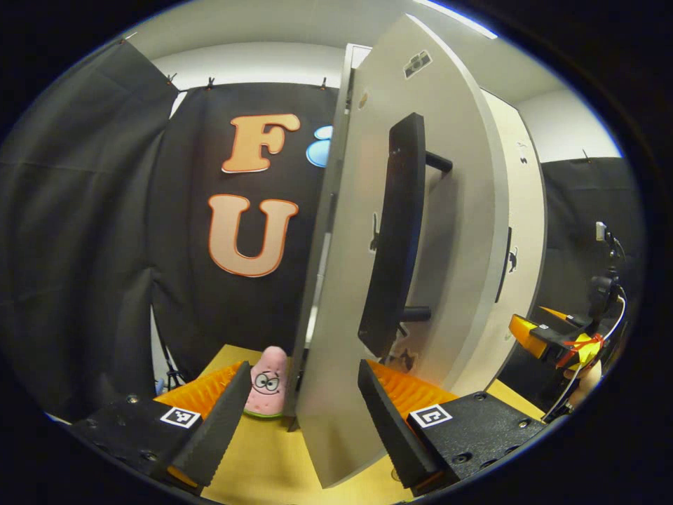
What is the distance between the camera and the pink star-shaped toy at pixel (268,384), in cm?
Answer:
40.8 cm
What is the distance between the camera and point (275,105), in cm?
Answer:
73.4 cm
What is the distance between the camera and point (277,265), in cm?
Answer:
78.0 cm
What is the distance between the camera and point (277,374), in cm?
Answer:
42.7 cm
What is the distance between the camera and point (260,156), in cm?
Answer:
73.5 cm
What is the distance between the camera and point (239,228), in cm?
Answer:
74.5 cm
